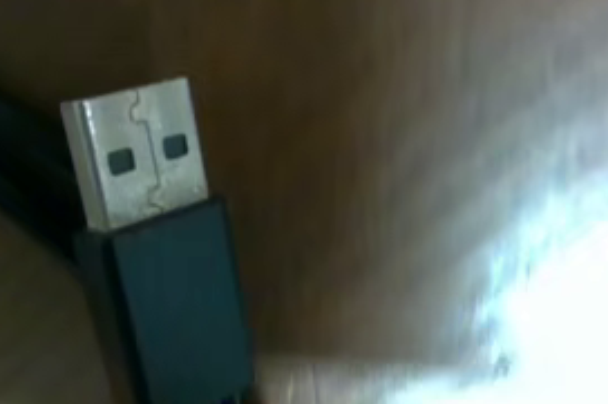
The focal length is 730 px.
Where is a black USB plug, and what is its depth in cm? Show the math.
Location: (155, 257)
Edge pixels: (83, 274), (228, 238)
Apparent size = √((228 − 83)² + (274 − 238)²) = 149 px
Actual size ≈ 1.5 cm
Distance from the camera = focal length × actual size / apparent size = 730 × 1.5 / 149 = 7.3 cm
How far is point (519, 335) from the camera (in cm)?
8.3
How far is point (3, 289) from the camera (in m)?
0.090
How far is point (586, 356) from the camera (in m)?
0.083
